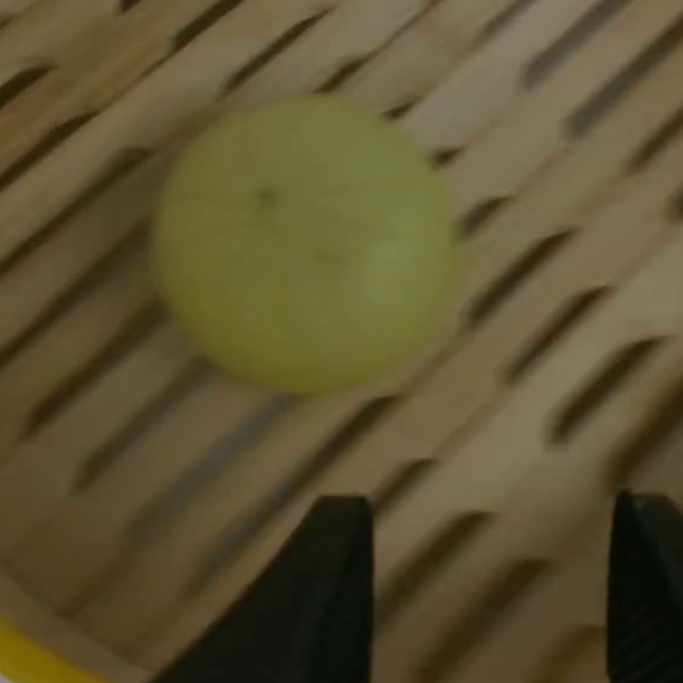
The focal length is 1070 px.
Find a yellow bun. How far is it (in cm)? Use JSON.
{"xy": [306, 242], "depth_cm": 19.5}
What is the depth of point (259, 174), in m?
0.200
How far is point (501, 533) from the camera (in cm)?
21.3
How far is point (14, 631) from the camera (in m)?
0.171
